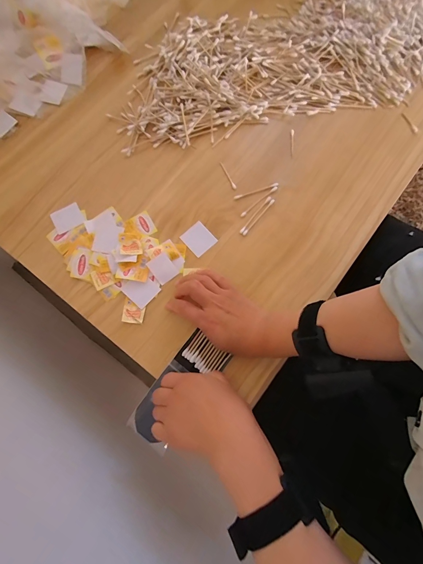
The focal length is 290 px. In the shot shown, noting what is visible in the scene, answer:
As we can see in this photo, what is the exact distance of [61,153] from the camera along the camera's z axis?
476mm

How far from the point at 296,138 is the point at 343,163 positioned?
8.3 centimetres

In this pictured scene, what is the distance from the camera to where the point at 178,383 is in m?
0.33

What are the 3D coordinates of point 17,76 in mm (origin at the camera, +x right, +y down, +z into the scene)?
(-323, -341, 478)

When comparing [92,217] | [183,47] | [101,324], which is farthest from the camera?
[183,47]

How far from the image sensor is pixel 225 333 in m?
0.34

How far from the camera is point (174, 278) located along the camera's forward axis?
1.324ft

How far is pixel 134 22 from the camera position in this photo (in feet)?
1.75

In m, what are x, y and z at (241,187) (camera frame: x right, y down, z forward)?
(0.046, -0.143, 0.435)

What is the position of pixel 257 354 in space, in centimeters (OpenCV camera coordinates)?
(5.5, 8.5, 33.9)

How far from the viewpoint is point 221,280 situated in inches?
14.91

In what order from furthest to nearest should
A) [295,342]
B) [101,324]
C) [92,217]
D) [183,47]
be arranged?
[183,47], [92,217], [101,324], [295,342]

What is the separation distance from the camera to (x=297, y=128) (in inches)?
18.13

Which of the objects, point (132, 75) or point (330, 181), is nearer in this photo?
point (330, 181)

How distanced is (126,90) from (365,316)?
1.701 feet

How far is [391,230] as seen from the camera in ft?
1.39

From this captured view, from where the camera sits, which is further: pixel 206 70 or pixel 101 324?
pixel 206 70

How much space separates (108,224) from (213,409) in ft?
0.97

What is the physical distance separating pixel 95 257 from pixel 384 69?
1.794 ft

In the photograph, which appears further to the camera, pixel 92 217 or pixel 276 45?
pixel 276 45

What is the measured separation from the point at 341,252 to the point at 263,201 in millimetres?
136

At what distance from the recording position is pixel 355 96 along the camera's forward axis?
0.47 m

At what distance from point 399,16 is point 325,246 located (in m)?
0.42
